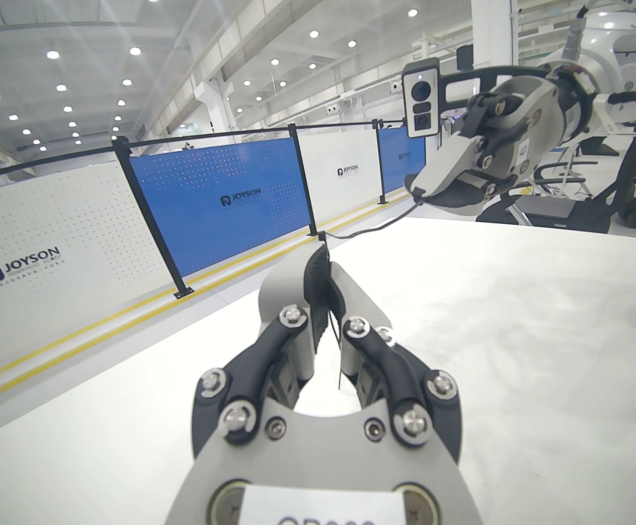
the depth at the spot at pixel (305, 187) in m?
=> 2.56
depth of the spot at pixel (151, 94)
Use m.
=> 4.65
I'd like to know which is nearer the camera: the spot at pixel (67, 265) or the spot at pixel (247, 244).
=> spot at pixel (67, 265)
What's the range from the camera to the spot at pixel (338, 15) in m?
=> 3.88
